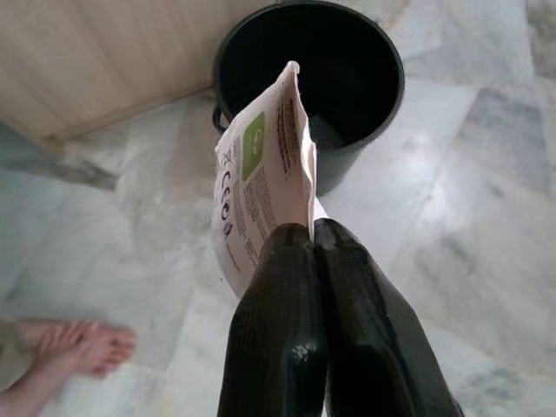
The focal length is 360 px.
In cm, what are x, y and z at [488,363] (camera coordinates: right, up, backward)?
(38.8, -29.4, -66.5)

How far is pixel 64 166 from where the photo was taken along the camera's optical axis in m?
0.834

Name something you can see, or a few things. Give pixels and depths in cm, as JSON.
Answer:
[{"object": "white printed packet", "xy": [260, 173], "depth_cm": 14.5}]

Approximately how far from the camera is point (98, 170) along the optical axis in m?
0.821

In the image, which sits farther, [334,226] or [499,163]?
[499,163]

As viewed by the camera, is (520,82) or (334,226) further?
(520,82)

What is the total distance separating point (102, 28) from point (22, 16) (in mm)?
110

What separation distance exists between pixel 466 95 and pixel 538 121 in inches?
6.84

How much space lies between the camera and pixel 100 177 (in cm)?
81.7

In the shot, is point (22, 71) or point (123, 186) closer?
point (22, 71)

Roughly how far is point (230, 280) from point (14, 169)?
0.932 metres

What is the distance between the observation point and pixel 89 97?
76.0cm

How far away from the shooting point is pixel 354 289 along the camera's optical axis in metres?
0.063

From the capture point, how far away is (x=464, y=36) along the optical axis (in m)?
0.894

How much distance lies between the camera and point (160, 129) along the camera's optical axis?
842 mm

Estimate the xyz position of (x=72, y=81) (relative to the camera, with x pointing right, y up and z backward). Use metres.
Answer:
(-0.408, 0.246, -0.686)

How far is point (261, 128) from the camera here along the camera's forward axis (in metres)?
0.146

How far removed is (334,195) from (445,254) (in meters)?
0.259
